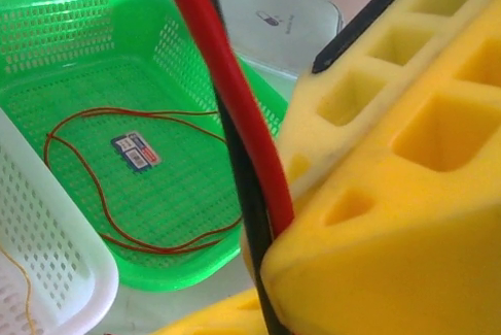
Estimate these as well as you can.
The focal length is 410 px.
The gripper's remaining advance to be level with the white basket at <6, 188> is 21.3 centimeters.
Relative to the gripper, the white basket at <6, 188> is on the left.
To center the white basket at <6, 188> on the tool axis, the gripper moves 23.0 centimeters to the left and 9.5 centimeters down.
